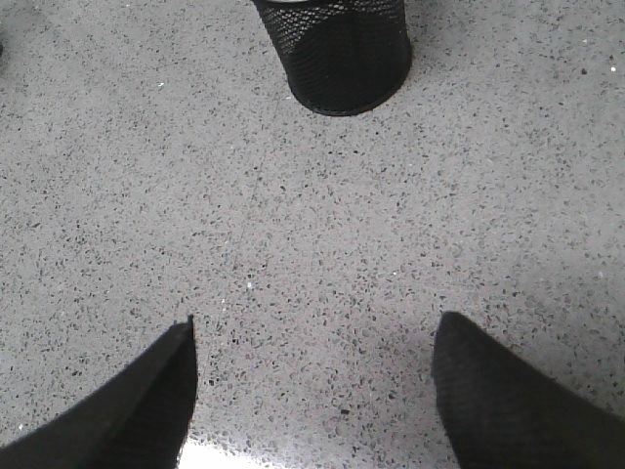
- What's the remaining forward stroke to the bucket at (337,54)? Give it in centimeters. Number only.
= 17.7
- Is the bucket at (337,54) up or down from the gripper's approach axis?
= up
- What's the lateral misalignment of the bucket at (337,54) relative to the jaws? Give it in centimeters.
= right by 1.3
